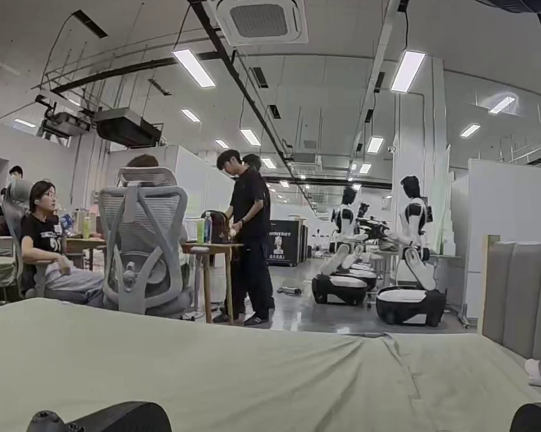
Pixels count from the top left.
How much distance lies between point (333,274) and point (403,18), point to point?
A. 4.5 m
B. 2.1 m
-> A
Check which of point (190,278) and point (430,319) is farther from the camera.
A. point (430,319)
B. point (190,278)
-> A
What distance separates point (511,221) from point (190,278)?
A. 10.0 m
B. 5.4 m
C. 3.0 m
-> C
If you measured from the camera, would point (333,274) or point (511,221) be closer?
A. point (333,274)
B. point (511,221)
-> B
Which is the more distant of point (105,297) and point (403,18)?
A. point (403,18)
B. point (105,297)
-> A
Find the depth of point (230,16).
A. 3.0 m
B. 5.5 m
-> A
